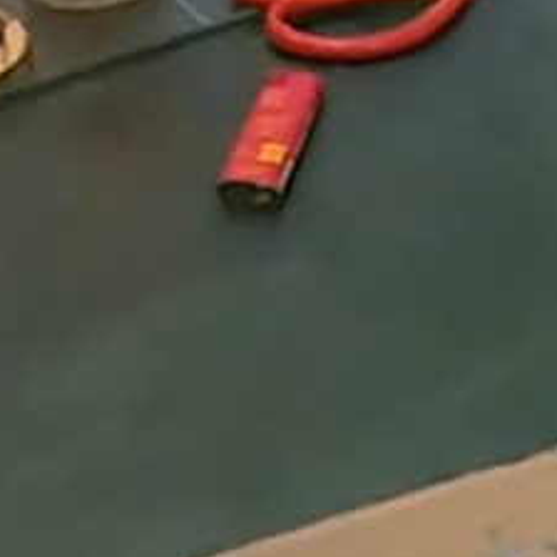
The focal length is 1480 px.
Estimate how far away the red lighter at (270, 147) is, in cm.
54.8
